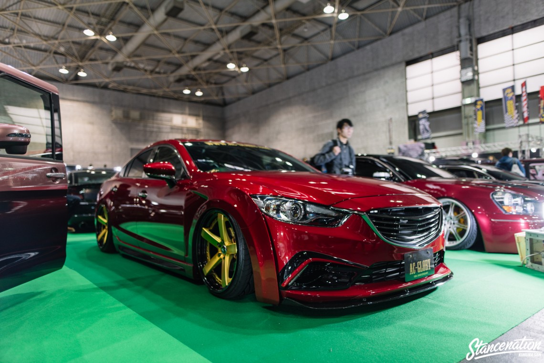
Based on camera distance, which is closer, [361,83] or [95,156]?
[361,83]

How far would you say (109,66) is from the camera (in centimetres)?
1866

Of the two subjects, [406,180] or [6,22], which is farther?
[6,22]

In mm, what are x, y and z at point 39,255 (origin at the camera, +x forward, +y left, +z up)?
(2152, 1438, -456)

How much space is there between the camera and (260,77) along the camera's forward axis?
72.1 ft

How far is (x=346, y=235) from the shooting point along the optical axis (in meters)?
1.86

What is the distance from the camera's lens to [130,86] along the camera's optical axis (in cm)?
2223

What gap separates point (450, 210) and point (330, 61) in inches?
640

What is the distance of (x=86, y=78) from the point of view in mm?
20984

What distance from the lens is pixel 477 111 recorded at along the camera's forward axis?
13.2 m

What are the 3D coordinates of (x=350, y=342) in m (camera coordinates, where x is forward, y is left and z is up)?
(1.70, -0.38, -0.78)

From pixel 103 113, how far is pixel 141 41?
7.85 meters

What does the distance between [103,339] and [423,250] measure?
185 centimetres

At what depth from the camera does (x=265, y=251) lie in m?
1.92

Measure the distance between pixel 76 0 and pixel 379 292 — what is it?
52.0ft

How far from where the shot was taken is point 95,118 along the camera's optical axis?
21.6 m

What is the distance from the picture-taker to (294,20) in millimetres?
15578

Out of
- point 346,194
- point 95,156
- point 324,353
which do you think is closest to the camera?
point 324,353

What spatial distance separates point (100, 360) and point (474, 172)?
19.3ft

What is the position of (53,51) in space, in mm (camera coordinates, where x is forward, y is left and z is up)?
(17641, 11063, 6590)

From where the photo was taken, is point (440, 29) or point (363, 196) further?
point (440, 29)

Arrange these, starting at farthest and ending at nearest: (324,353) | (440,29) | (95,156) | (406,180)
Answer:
(95,156) > (440,29) > (406,180) > (324,353)

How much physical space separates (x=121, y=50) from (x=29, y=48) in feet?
15.2
